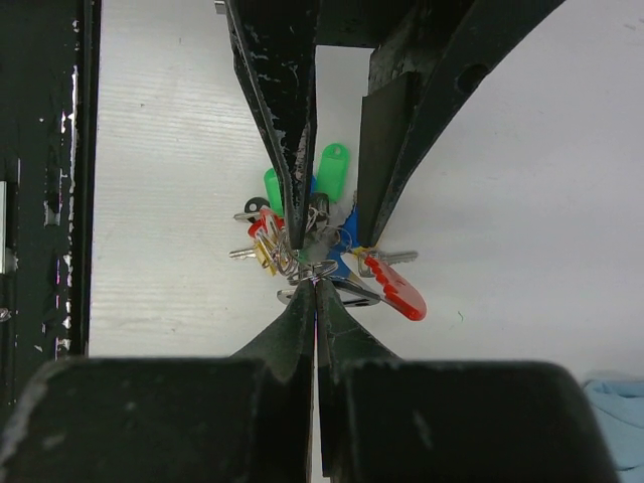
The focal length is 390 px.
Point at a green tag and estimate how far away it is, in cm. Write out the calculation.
Position in the image: (334, 163)
Opposite edges: (327, 194), (338, 144)
Size in the image = sqrt((338 - 327)**2 + (194 - 144)**2) = 51 px
Actual size ~ 4.2 cm
Depth = focal length * actual size / size in the image = 390 * 4.2 / 51 = 32.1 cm
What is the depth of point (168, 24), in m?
0.300
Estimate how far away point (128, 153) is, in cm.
30.2
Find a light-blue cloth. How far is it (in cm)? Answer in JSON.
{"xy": [618, 401], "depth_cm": 32.0}
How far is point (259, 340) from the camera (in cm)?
8.9
